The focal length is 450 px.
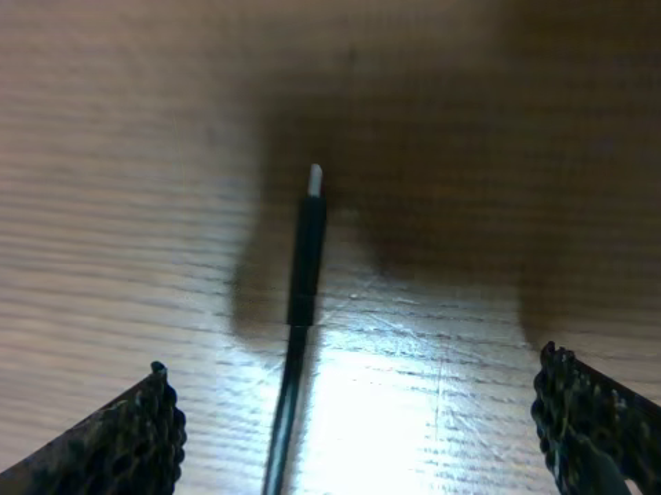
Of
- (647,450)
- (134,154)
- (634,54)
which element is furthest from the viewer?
(134,154)

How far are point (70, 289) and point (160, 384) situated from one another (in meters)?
0.053

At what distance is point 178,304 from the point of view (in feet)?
0.396

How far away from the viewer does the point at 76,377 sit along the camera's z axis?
13.2 centimetres

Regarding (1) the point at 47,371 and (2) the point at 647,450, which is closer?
(2) the point at 647,450

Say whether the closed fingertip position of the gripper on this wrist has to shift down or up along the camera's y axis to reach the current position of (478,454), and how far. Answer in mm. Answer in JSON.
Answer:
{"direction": "down", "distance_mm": 20}

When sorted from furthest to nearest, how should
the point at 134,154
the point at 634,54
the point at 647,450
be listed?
the point at 134,154 > the point at 634,54 > the point at 647,450

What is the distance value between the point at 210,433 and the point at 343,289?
5.9 cm

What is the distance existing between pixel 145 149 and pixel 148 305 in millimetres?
42

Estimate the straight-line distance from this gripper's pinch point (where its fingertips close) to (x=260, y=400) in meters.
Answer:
0.036

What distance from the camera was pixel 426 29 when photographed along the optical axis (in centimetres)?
9.5

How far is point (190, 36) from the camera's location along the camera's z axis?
105 mm

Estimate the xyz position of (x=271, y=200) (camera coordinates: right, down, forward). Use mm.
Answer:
(-14, -12, 110)

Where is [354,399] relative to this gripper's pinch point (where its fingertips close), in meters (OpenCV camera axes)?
(0.004, 0.006, 0.023)

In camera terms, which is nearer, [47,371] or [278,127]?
[278,127]

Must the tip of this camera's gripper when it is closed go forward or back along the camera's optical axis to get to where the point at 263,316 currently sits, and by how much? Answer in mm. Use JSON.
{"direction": "forward", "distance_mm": 22}

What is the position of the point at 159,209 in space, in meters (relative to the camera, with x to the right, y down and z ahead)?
(-0.044, -0.010, 0.116)

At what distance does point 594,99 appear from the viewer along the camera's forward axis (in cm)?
9.3

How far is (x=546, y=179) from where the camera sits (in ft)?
0.322

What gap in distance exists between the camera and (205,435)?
128mm

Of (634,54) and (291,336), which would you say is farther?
(291,336)

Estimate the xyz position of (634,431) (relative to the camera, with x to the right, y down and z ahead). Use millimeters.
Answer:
(48, 29, 69)

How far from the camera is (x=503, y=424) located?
0.113 meters

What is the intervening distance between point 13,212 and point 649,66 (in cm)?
15.9

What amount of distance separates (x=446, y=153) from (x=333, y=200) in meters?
0.028

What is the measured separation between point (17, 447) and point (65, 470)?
10.3 cm

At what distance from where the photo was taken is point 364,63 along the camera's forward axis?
0.326 feet
